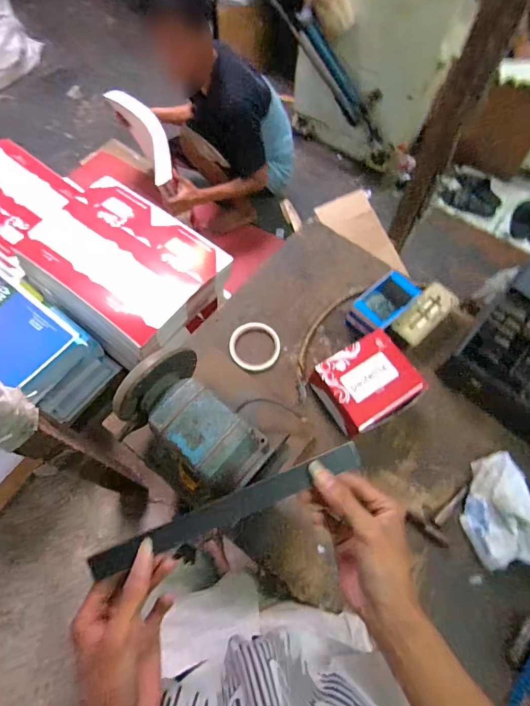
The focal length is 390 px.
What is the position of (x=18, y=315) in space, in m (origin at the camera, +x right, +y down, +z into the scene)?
(-0.669, -0.101, 1.037)

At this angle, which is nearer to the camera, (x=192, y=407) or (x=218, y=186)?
(x=192, y=407)

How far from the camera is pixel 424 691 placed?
327 mm

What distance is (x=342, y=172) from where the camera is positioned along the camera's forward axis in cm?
212.9

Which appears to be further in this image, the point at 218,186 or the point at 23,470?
the point at 218,186

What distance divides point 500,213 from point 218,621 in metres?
2.316

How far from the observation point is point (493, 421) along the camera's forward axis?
0.690 metres

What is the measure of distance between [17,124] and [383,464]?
2.588 meters

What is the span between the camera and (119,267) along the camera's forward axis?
44.89 inches

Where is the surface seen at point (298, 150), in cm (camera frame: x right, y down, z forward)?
(19.0, -116.2, 221.9)

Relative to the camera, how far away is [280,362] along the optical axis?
713mm

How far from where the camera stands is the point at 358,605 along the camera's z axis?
0.343 m

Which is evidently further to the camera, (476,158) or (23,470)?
(476,158)

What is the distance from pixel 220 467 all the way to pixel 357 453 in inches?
10.60

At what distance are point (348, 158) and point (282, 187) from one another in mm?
628

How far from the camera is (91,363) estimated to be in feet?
4.084

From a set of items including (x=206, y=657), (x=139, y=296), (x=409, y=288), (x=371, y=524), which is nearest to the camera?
(x=371, y=524)

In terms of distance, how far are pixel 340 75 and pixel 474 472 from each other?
1909 mm

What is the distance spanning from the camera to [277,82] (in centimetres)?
207.7

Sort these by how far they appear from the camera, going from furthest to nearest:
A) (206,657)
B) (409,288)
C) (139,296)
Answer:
1. (139,296)
2. (409,288)
3. (206,657)

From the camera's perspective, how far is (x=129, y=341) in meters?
1.064

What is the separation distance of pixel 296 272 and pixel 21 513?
1190mm

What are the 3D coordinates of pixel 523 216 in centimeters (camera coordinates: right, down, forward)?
(137.8, -72.8, 209.7)
